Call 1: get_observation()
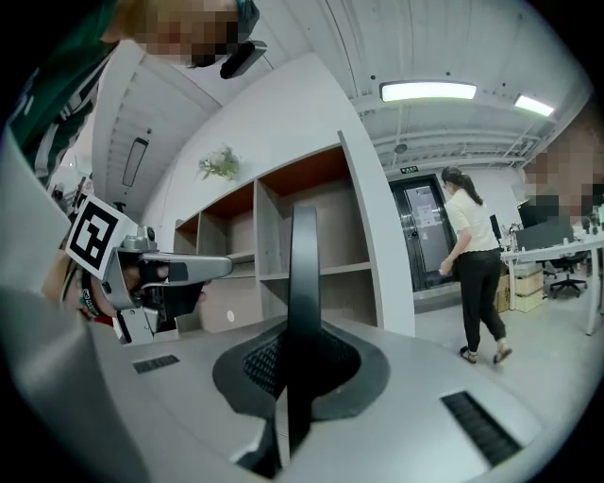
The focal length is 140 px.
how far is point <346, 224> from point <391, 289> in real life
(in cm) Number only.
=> 20.7
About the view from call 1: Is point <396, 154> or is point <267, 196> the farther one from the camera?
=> point <396, 154>
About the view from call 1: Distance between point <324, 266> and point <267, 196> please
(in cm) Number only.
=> 26.8
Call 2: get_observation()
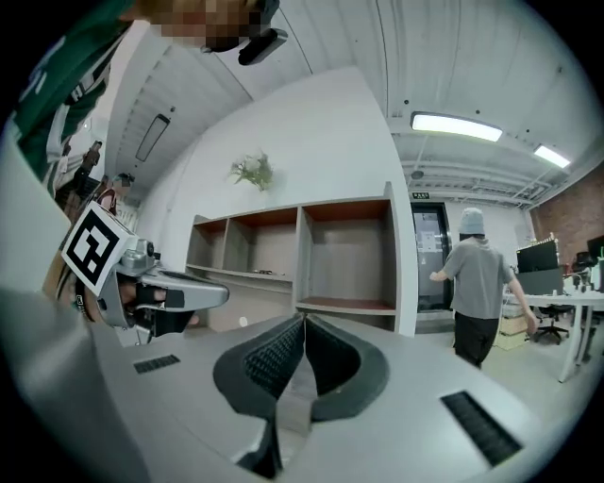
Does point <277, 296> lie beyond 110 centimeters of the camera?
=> no
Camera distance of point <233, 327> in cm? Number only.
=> 57.6
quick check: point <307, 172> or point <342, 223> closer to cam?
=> point <342, 223>
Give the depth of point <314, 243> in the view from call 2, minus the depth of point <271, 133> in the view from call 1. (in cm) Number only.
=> -8.0
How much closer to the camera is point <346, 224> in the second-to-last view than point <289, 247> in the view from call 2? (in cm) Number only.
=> 16.0
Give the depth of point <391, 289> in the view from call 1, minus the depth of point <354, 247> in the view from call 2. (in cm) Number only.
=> -14.5
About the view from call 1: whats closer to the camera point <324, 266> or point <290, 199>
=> point <324, 266>
